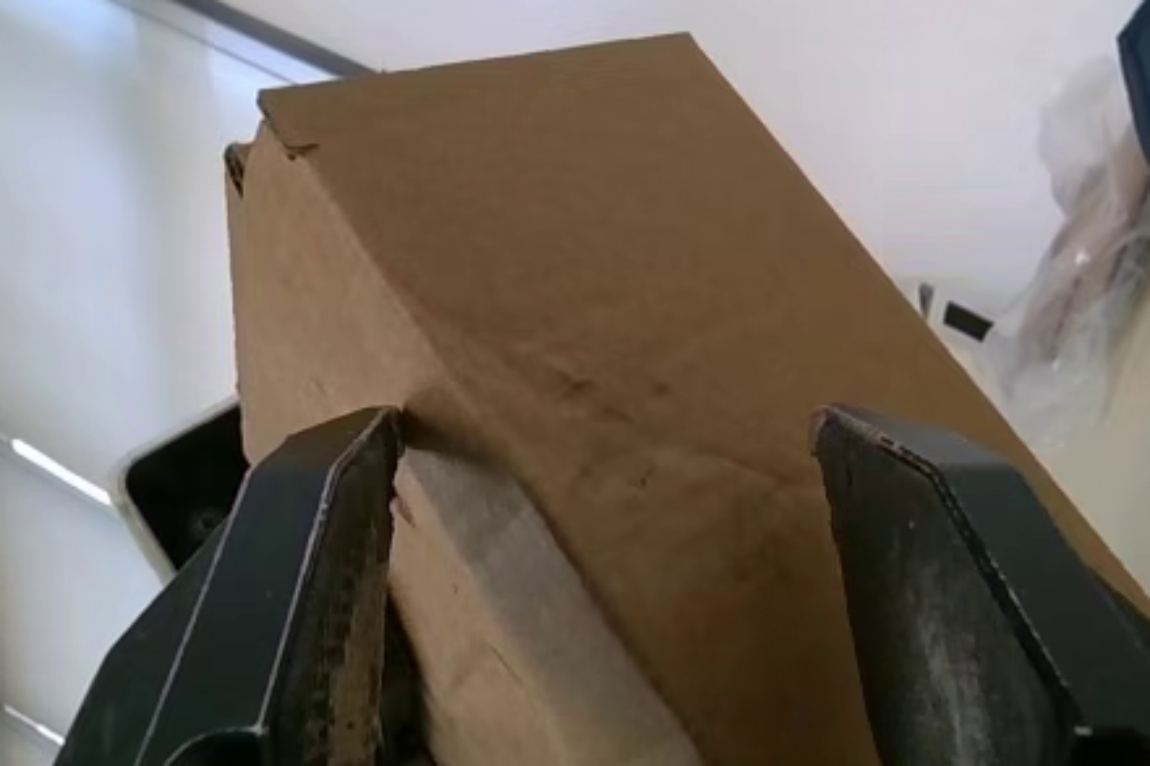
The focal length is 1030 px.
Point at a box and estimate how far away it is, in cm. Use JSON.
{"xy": [599, 333], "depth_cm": 10.9}
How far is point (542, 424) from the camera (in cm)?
10.0
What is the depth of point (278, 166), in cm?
11.8
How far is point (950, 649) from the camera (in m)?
0.072
